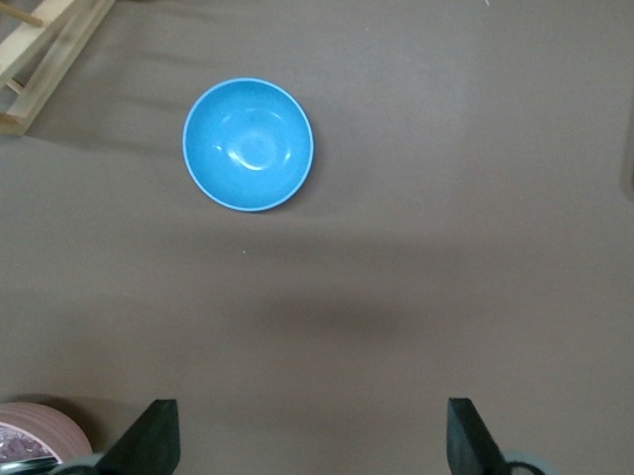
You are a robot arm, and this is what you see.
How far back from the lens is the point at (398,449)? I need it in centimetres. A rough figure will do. 58 cm
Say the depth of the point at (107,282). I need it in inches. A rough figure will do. 22 in
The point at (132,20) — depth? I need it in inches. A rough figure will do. 20 in
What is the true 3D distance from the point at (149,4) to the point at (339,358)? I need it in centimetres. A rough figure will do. 46 cm
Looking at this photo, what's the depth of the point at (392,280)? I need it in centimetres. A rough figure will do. 54 cm
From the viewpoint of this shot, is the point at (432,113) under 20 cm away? no
